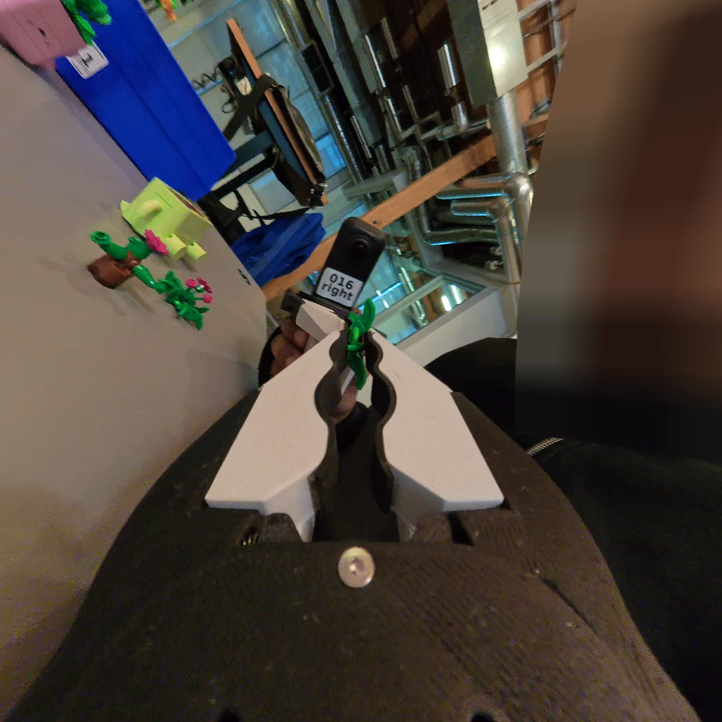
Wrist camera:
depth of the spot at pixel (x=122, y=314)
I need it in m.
~0.167 m.

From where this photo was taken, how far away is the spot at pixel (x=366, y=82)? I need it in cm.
~432.1 cm.

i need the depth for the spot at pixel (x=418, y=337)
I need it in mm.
~3393 mm.

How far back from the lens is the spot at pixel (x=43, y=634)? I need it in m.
~0.070 m.

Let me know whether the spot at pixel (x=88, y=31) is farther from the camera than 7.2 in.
Yep.

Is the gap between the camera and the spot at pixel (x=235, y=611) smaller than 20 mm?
Nope.

